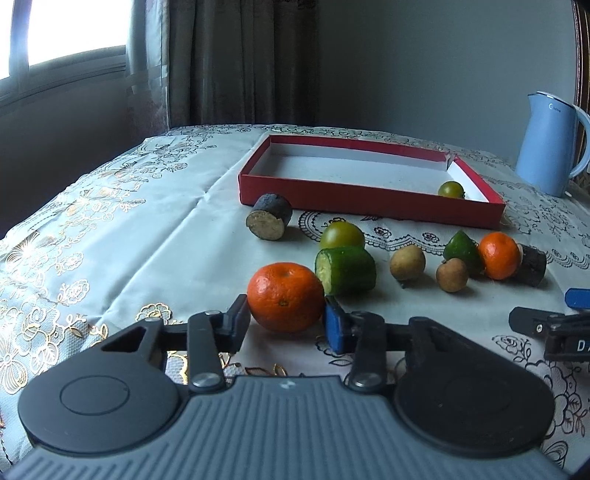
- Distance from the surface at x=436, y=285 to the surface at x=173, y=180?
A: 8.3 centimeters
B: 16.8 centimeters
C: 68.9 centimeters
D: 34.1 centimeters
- D
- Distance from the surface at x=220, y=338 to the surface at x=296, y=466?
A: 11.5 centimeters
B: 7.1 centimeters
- B
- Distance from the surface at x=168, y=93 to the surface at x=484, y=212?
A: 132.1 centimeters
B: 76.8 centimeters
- B
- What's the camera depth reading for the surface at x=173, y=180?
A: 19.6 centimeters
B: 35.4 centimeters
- B
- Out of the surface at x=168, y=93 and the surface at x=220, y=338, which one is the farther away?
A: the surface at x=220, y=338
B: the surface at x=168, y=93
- B
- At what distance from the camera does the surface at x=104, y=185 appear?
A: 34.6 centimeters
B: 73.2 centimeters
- A
